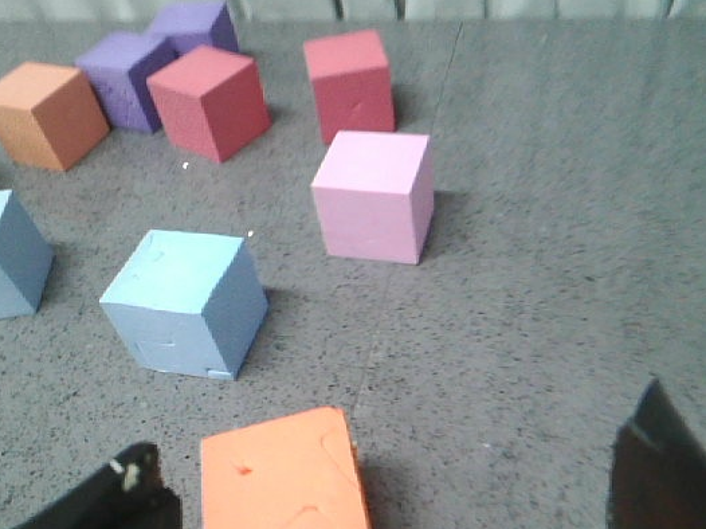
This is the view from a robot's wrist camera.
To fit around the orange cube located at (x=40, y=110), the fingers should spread 8.6 centimeters.
